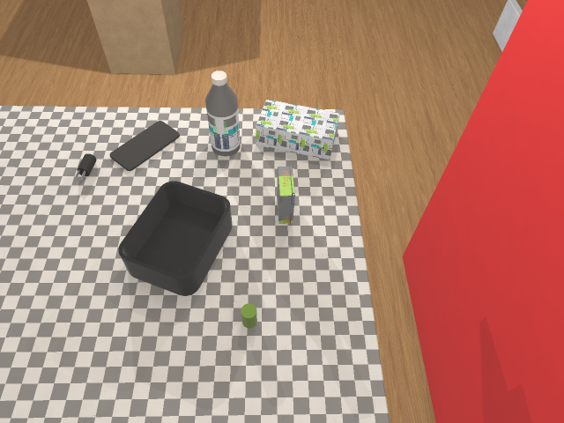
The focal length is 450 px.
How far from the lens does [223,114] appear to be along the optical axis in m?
0.916

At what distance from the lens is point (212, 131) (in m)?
0.966

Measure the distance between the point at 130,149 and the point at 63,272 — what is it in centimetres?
31.6

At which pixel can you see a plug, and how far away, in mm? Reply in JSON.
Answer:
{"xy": [85, 166], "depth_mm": 954}

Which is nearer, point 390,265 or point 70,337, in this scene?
point 70,337

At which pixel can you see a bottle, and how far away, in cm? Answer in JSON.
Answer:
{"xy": [223, 116], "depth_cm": 92.2}

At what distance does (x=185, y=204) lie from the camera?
929mm

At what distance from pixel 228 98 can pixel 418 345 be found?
1100 mm

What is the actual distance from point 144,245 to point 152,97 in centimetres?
156.6

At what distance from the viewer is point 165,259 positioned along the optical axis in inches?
33.56

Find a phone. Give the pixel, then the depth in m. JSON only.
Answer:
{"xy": [144, 145], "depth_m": 1.017}

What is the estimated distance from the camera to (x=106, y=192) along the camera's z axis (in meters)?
0.946

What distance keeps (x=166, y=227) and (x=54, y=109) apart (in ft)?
1.542

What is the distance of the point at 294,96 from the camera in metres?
2.284

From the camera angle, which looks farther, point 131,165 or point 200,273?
point 131,165

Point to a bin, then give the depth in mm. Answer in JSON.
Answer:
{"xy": [177, 238], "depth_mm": 881}

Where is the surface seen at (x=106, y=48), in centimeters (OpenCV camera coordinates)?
(-87.3, -80.7, 222.3)

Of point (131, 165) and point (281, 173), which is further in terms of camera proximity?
point (131, 165)

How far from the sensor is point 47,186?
3.120 ft

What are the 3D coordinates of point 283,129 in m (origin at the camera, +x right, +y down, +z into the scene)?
(0.003, -0.181, 0.985)

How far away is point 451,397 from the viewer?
4.196 feet
